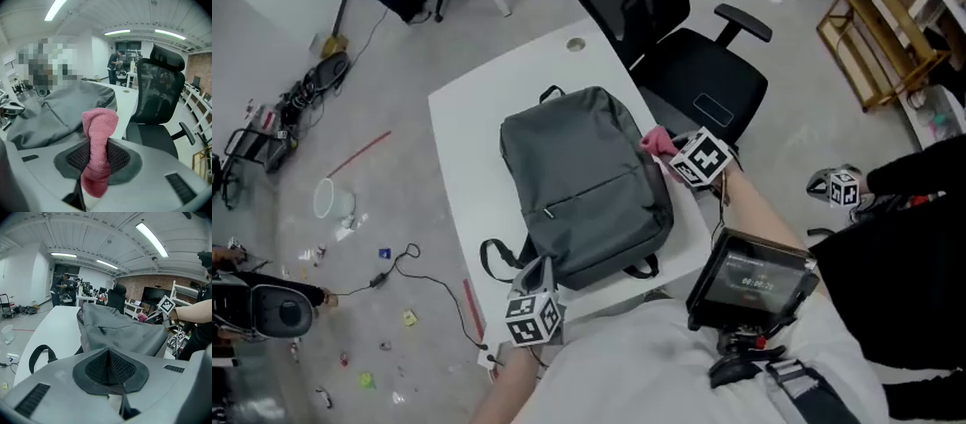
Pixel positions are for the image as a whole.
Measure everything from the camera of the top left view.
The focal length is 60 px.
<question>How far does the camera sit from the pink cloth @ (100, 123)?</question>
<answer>roughly 0.09 meters</answer>
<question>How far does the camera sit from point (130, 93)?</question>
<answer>roughly 0.47 meters</answer>
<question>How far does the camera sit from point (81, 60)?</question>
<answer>roughly 2.86 meters</answer>
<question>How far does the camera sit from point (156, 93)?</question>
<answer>roughly 0.44 meters</answer>
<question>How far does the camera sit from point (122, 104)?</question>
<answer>roughly 0.35 meters</answer>
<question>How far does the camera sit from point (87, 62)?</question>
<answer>roughly 2.80 meters</answer>
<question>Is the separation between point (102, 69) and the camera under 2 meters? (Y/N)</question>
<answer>N</answer>
